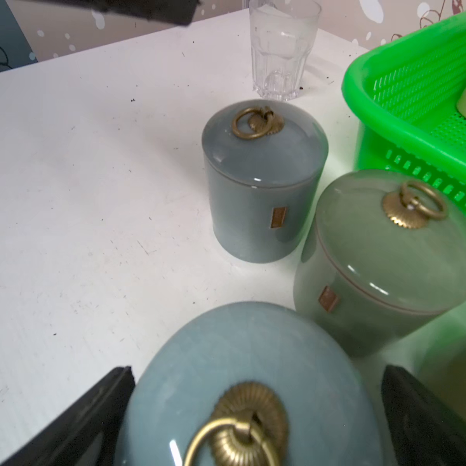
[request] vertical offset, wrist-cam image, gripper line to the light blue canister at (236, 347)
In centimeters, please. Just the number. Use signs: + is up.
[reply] 1.7
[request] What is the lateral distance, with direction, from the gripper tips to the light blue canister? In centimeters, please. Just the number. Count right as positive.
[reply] -0.7
